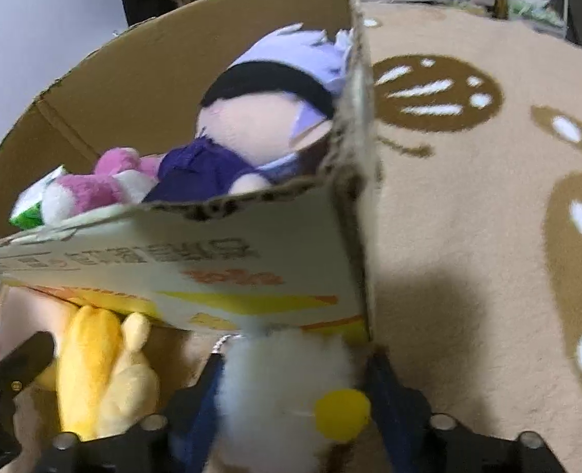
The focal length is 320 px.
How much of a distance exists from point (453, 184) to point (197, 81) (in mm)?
165

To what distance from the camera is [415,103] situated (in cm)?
20.3

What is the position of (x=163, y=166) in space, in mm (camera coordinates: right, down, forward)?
(-48, -27, 112)

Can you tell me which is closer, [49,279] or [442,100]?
[49,279]

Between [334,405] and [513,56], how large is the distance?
1.128 ft

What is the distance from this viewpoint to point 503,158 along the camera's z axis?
159mm

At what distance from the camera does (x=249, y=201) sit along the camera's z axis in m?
0.04

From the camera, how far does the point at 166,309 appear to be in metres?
0.11

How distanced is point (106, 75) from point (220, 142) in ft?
0.51

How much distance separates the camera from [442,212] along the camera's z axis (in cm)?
15.3

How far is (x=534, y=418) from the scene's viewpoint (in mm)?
89

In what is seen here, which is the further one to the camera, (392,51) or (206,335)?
(392,51)

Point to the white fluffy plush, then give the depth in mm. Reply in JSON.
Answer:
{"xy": [279, 402], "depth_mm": 85}

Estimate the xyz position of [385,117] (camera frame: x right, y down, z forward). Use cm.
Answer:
(6.4, -8.3, 20.2)

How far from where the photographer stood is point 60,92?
7.02 inches

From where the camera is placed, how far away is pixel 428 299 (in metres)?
0.13

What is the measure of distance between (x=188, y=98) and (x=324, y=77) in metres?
0.14

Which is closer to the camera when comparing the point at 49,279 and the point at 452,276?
the point at 49,279
